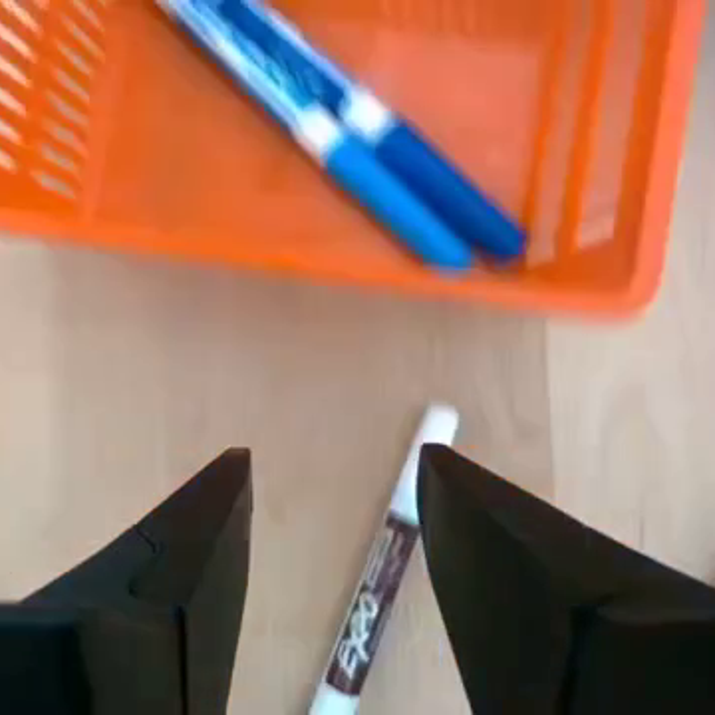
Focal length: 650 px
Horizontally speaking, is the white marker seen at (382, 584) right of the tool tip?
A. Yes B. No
A. Yes
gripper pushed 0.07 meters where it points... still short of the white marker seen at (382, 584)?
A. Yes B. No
B. No
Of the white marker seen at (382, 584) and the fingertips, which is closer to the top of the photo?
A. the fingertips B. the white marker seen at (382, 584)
A. the fingertips
